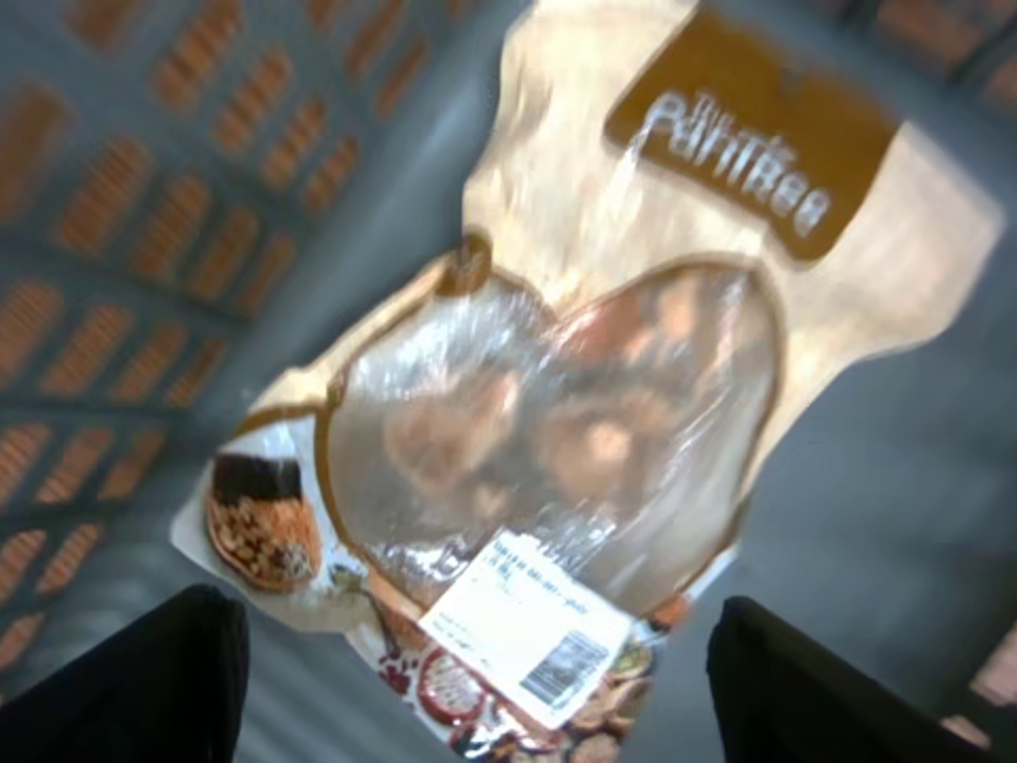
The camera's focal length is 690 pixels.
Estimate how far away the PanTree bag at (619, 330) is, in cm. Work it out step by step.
Physical span ≈ 21.6 cm
Endpoints: (374, 669), (810, 67)
Span in pixels = √((810 - 374)² + (669 - 67)²) = 743 px
Depth = focal length · physical span / span in pixels = 690 · 21.6 / 743 = 20.1 cm
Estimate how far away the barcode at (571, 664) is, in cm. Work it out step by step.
Physical span ≈ 2.2 cm
Endpoints: (538, 698), (594, 643)
Span in pixels = √((594 - 538)² + (698 - 643)²) = 78 px
Depth = focal length · physical span / span in pixels = 690 · 2.2 / 78 = 19.5 cm
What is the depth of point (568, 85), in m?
0.200
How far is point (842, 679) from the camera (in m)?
0.069
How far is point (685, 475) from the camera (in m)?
0.196
